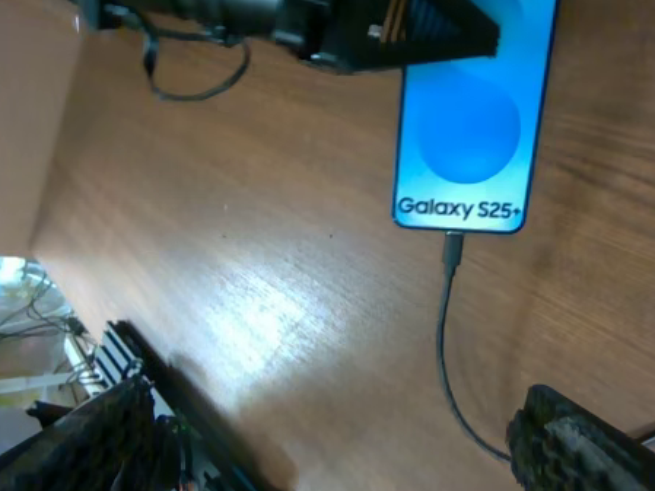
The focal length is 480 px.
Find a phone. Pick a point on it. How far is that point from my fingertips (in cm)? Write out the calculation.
Where the fingertips would meet: pixel (340, 405), depth ≈ 9.5 cm
Phone: pixel (473, 96), depth ≈ 24.3 cm
Ahead = object depth - fingertip depth = 24.3 - 9.5 = 14.8 cm
Right of the fingertips ≈ 6.8 cm
Down from the fingertips ≈ -10.4 cm
Total distance = √(ahead² + right² + down²) = √(14.8² + 6.8² + (-10.4)²) = 19.3 cm
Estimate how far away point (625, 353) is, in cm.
24.9
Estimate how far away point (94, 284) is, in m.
0.638
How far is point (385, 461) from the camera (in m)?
0.331
